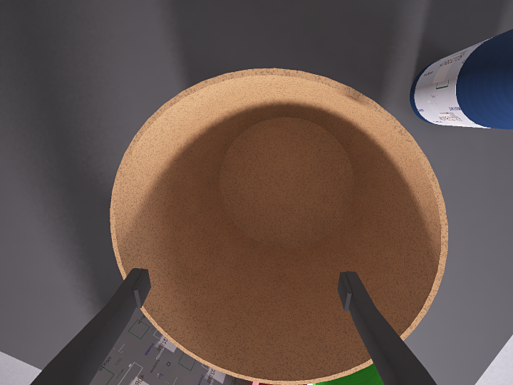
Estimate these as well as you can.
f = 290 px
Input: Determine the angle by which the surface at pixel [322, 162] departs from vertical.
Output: 90 degrees
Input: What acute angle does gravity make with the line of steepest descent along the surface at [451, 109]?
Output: 0 degrees
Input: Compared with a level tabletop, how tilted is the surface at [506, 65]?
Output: 60 degrees
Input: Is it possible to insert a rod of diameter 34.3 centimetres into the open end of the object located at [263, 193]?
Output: no
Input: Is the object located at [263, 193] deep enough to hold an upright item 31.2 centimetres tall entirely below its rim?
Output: no
